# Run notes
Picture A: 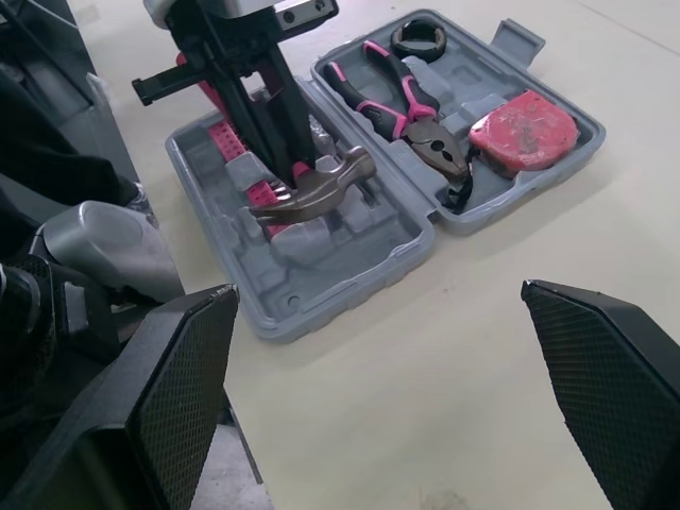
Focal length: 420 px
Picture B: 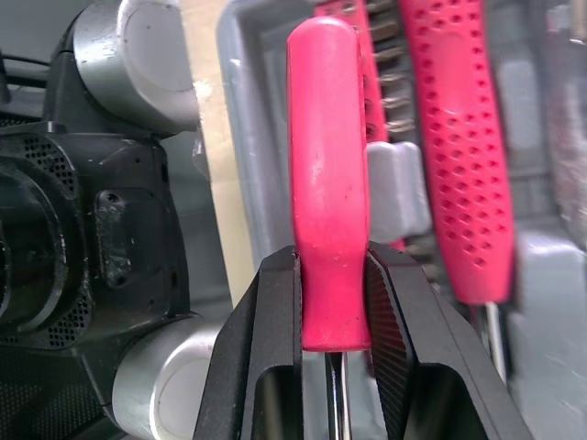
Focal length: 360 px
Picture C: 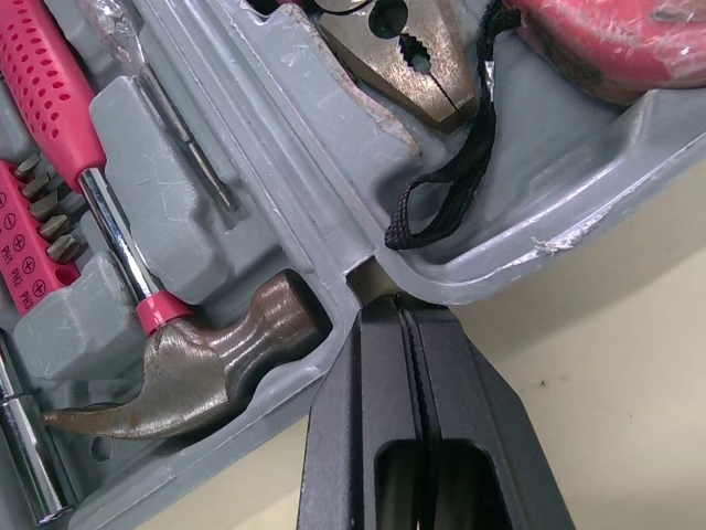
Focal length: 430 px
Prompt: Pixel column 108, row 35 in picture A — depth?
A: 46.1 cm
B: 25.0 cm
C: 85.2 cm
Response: A

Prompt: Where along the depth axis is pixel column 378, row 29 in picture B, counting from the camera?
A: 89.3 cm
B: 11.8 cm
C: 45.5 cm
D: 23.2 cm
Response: B

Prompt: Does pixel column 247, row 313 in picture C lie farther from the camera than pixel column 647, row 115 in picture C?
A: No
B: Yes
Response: B

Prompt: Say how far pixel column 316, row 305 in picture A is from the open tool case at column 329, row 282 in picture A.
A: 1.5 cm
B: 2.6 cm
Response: B

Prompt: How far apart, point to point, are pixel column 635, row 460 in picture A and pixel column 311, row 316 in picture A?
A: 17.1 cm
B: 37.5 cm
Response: A

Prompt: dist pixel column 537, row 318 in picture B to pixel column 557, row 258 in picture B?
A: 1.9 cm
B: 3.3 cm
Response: A

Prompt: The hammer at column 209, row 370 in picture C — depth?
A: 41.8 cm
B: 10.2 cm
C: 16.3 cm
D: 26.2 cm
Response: B

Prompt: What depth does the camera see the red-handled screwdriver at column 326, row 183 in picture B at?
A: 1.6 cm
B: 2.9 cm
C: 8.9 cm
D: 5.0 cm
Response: C

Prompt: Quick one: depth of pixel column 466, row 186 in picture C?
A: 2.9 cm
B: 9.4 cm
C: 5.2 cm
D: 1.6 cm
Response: B

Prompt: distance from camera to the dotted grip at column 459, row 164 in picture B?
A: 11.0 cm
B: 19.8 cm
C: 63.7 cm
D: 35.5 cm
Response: A

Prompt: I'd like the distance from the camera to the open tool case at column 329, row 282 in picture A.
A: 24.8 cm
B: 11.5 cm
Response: A

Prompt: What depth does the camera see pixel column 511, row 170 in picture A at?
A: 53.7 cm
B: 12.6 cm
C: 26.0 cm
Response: C

